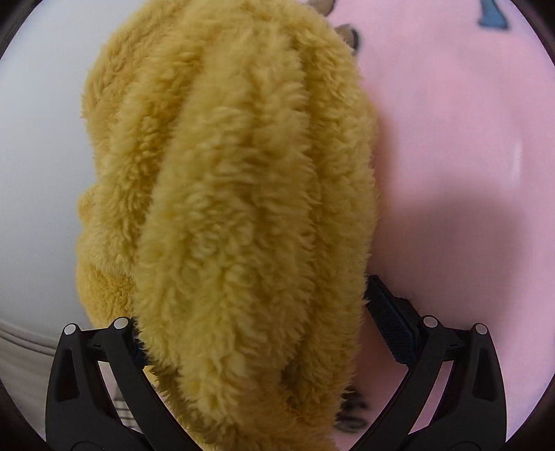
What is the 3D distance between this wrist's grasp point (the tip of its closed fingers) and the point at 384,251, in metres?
0.065

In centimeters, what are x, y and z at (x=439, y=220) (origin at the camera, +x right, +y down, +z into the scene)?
(7.3, 0.0, 7.6)

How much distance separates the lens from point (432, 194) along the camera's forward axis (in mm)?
80

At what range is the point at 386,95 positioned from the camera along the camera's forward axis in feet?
0.336

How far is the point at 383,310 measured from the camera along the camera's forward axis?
0.086m

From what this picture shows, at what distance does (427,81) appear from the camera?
0.080 m

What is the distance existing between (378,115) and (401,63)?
46 mm

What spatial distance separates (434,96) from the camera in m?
0.078

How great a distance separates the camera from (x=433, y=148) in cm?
8.1

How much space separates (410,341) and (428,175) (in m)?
0.075

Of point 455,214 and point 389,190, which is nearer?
point 455,214

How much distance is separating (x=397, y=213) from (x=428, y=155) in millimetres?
34

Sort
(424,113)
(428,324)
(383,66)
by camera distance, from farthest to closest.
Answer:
(383,66), (424,113), (428,324)

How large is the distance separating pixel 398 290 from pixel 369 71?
5.48 inches

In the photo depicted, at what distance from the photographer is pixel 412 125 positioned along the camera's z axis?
90 mm

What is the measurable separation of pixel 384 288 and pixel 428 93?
10.8 cm

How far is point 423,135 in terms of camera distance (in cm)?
8.5

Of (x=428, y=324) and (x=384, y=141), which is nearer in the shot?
(x=428, y=324)

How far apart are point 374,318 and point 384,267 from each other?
27mm

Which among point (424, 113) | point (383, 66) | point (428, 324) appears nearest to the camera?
point (428, 324)

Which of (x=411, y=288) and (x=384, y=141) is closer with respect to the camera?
(x=411, y=288)

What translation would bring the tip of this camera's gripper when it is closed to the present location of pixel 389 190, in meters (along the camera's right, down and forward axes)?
(0.056, -0.052, -0.031)

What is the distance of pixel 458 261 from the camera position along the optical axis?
0.216ft

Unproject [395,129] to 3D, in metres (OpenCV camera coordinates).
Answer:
(0.065, -0.050, 0.097)

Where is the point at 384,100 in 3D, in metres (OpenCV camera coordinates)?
(0.065, -0.073, 0.104)
